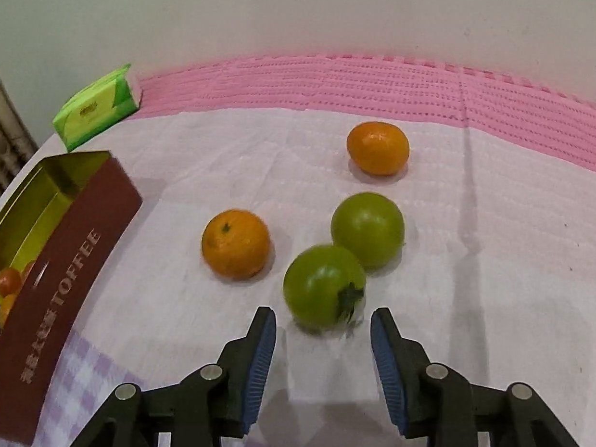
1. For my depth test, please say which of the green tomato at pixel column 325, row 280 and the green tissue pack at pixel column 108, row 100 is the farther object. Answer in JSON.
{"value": "green tissue pack"}
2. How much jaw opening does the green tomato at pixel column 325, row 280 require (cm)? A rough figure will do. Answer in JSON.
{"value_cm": 3}
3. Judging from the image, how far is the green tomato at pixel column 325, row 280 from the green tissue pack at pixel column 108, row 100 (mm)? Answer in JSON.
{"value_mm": 397}
